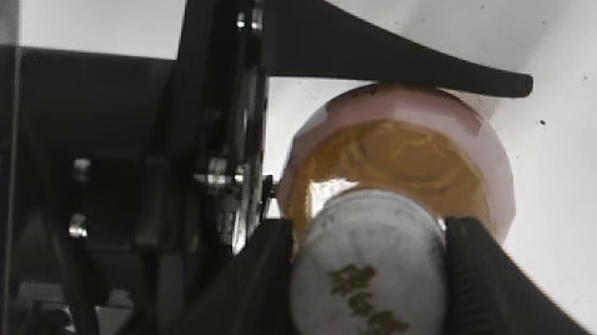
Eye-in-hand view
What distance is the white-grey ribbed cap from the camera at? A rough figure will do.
4 inches.
